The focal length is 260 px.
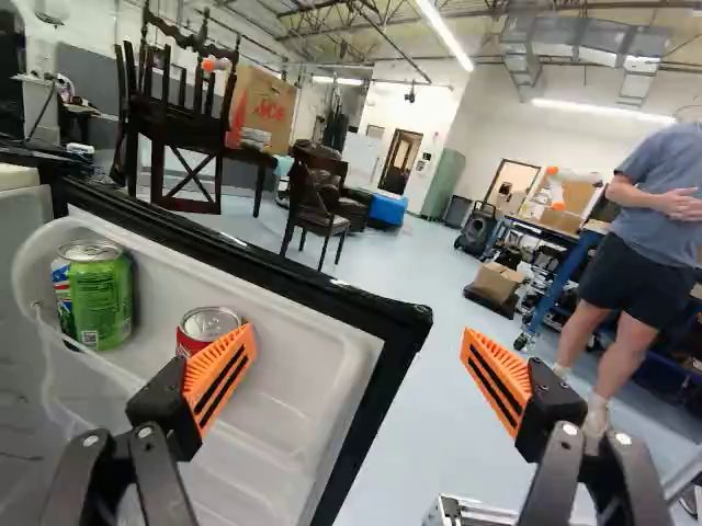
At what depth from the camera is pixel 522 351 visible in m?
1.97

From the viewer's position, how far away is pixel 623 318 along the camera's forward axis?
1.39 metres

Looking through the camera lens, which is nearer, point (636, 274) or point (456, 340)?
point (636, 274)

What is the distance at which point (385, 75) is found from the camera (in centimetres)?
602.7

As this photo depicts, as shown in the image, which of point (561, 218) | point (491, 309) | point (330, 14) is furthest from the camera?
point (330, 14)

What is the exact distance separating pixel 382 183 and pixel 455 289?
15.040 ft

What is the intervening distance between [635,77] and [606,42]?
1.08m

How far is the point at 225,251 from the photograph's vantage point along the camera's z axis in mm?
280

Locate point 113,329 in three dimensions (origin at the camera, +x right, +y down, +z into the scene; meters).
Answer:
(-0.301, 0.068, 0.313)

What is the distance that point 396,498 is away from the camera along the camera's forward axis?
846mm

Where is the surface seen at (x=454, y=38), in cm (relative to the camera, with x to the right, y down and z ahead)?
(160.1, -405.2, 446.0)

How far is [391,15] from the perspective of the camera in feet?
15.30

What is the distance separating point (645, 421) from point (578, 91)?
580.8 centimetres

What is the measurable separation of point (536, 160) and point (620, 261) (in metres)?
5.06

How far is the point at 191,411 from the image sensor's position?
90 mm

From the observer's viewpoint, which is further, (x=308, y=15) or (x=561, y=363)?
(x=308, y=15)

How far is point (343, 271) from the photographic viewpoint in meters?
2.38

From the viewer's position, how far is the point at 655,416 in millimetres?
1643

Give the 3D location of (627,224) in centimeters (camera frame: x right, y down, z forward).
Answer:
(142.7, -26.3, 137.8)

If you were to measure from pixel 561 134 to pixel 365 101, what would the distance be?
4299 mm

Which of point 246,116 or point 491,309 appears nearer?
point 246,116

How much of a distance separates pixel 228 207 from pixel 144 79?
5.069 ft

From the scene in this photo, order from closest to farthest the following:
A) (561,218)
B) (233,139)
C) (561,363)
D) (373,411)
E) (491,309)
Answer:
(373,411), (561,363), (233,139), (491,309), (561,218)
